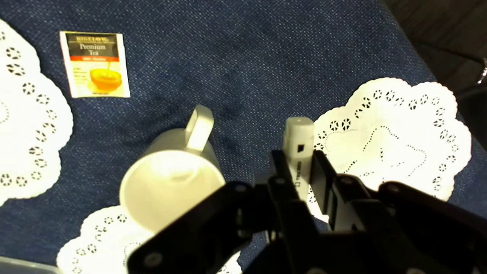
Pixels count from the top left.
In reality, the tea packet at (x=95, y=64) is 5.7 centimeters wide.
